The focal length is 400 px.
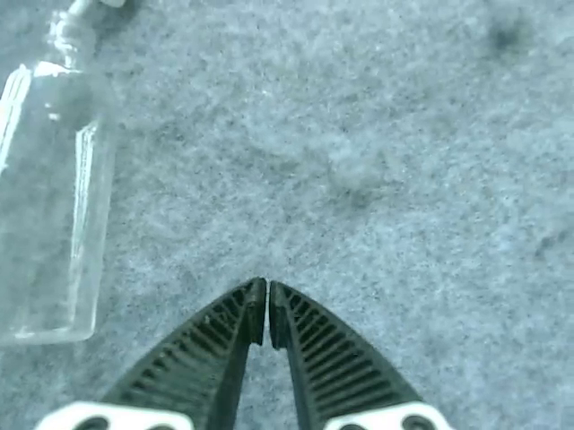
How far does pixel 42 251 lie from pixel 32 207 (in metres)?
0.018

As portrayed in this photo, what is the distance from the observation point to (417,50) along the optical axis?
0.523 feet

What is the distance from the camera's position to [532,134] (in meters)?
0.151

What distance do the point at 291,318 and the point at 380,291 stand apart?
45 mm

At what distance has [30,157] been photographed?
0.156m

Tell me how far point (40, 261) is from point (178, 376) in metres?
0.096

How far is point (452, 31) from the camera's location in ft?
0.527

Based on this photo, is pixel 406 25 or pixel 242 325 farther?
pixel 406 25

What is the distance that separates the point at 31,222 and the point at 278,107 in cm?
10.2

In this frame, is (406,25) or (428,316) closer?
(428,316)

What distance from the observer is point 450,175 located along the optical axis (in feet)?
0.489

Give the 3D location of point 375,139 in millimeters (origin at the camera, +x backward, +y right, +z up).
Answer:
(-153, 29, 29)

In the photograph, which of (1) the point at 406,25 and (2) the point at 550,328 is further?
(1) the point at 406,25

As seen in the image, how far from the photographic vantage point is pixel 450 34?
160 mm

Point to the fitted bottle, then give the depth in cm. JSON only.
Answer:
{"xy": [49, 198], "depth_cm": 15.4}

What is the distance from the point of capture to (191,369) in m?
0.087

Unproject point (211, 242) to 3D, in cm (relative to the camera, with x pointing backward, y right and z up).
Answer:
(-14.8, -3.2, -1.0)

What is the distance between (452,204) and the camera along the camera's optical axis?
14.7 cm
